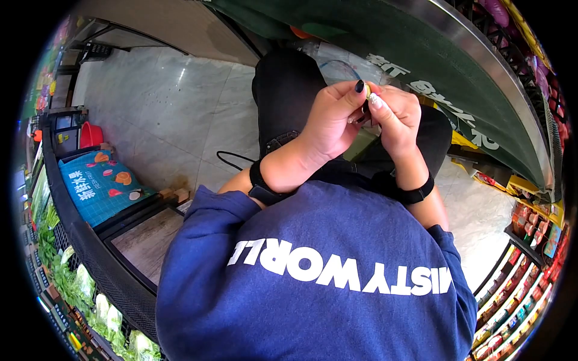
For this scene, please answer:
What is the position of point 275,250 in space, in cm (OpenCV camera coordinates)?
(-1.8, 6.3, 15.8)

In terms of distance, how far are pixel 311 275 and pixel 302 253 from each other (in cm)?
2.3

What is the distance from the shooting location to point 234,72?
927 millimetres

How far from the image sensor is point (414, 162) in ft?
0.667

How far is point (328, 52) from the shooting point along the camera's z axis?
0.558 m

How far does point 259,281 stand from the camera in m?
0.139

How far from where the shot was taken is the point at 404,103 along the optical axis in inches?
6.04

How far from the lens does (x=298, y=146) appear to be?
0.223m

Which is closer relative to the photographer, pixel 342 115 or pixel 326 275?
pixel 326 275

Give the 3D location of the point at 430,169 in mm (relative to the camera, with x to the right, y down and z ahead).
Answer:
(324, -27, 355)

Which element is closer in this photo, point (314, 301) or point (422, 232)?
point (314, 301)

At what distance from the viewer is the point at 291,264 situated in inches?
6.12

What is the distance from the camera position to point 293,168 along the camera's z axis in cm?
23.5

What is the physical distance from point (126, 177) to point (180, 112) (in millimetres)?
632

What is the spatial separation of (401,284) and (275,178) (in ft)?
0.654

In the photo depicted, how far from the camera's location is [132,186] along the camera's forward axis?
989 millimetres

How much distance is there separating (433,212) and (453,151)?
1.026 metres

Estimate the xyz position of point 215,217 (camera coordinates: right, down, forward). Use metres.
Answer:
(-0.095, 0.044, 0.204)

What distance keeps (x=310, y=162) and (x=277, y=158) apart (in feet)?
0.141

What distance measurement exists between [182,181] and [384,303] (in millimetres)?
1393
